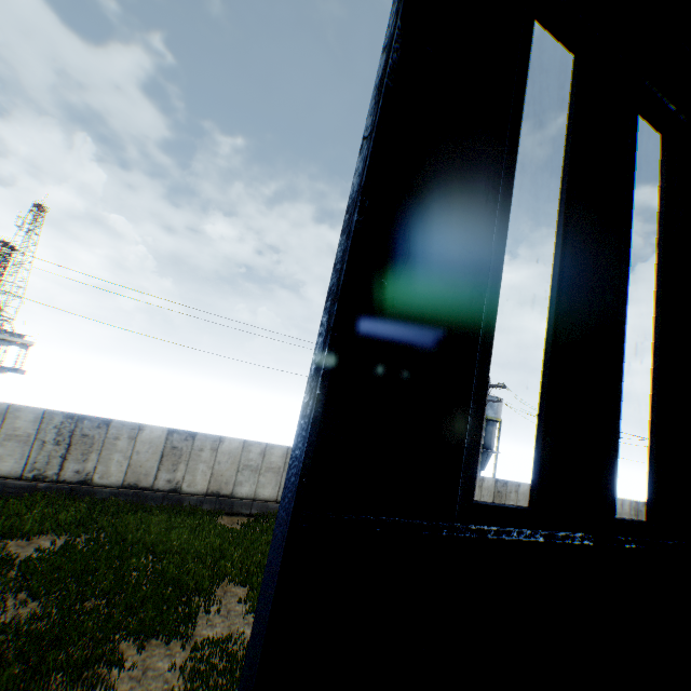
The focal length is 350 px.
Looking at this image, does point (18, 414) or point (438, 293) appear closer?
point (438, 293)

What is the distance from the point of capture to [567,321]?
277 cm

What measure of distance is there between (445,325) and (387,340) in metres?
0.46

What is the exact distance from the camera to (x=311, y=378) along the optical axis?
1938 mm

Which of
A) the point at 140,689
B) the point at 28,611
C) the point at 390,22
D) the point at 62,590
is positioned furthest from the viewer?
the point at 62,590

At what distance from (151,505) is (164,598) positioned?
707 centimetres

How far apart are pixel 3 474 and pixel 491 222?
20062 mm

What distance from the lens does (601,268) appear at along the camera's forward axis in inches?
120

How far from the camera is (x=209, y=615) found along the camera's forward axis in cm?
973

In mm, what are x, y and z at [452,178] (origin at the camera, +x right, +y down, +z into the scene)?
(745, -1156, 2395)

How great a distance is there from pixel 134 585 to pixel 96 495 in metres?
7.18

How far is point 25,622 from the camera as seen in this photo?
26.0 ft

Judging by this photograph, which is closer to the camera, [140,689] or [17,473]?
[140,689]

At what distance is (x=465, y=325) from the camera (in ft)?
7.64

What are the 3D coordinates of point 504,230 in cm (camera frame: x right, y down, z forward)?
(118, -85, 256)

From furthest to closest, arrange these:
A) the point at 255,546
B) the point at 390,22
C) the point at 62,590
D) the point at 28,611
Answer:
the point at 255,546 > the point at 62,590 > the point at 28,611 > the point at 390,22

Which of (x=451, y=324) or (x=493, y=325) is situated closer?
(x=451, y=324)

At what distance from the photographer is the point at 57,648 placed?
274 inches

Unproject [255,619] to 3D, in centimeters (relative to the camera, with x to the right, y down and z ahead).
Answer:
(-45, 138, 174)

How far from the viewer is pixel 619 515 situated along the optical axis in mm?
30953

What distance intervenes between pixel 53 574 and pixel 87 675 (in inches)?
172

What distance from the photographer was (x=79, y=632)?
7.80 m

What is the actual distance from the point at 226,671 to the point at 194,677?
2.17 feet
